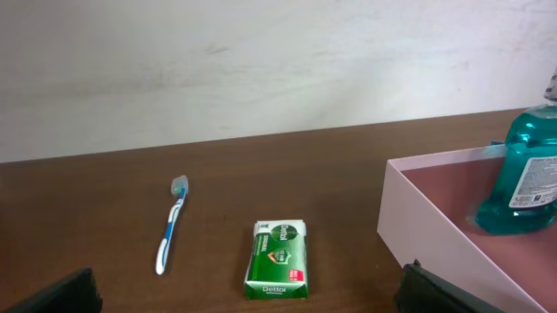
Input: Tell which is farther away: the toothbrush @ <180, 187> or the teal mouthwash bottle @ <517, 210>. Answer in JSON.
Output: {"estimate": "toothbrush"}
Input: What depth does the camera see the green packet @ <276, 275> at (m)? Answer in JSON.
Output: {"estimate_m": 0.280}
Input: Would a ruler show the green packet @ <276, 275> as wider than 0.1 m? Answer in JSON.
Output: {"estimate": false}
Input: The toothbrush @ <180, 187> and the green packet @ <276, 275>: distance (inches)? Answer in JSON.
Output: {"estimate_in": 9.2}
